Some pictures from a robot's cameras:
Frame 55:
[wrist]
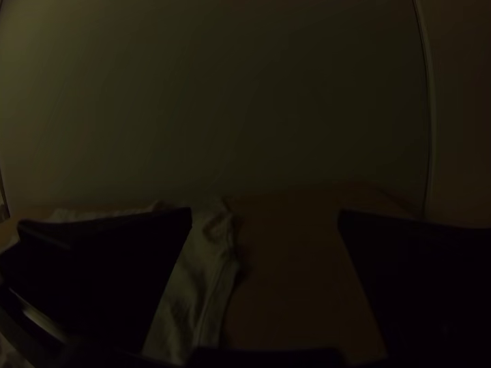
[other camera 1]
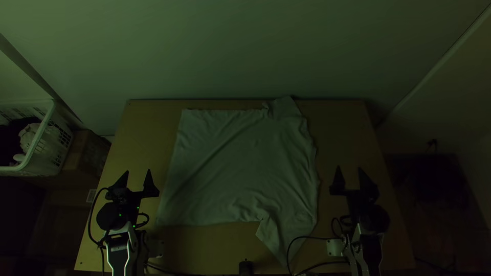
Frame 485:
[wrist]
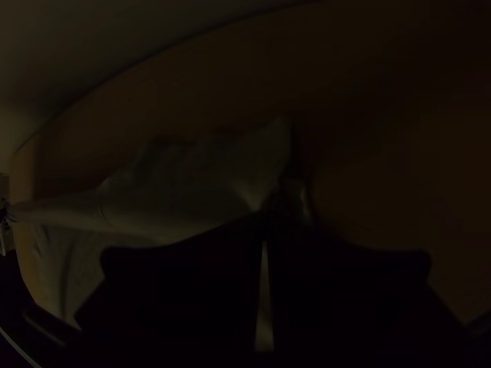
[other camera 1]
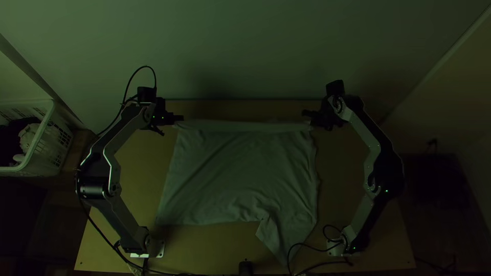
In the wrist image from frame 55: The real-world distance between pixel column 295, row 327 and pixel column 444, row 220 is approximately 70.9 centimeters.
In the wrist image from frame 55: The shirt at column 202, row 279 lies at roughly 29.1 centimeters from the camera.
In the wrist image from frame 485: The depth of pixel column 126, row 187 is 20.7 centimeters.
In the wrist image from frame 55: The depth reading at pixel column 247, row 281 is 28.2 centimeters.
